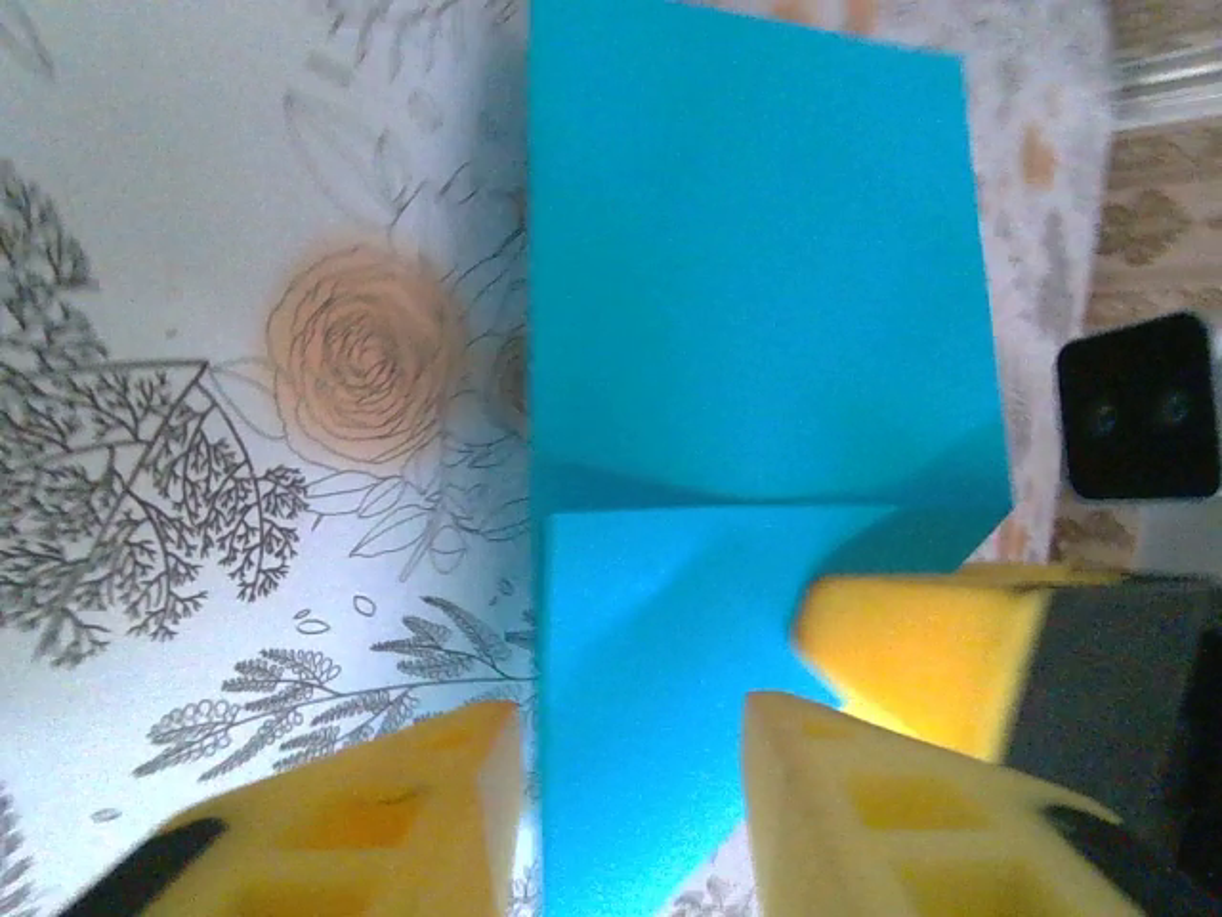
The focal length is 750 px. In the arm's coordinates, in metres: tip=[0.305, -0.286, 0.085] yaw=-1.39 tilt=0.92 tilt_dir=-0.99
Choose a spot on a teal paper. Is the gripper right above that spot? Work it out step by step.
Teal paper: pixel (766, 402)
Going straight down, the gripper lands at: (343, 617)
Offset right in the image: about 0.056 m
Offset up in the image: about 0.038 m
Image right, in the arm's axes = (cos(yaw), sin(yaw)) = (cos(-1.39), sin(-1.39)) = (0.180, -0.984)
Image up, in the arm's axes = (-sin(yaw), cos(yaw)) = (0.984, 0.180)
Move = offset right * image right + offset up * image up = 0.056 * (0.180, -0.984) + 0.038 * (0.984, 0.180) = (0.047, -0.048) m
New position = tip + move = (0.305, -0.286) + (0.047, -0.048) = (0.352, -0.334) m
Distance to move = sqrt(0.047^2 + (-0.048)^2) = 0.067 m
Lined up (within 0.02 m)? 0.067 >= 0.02, so no
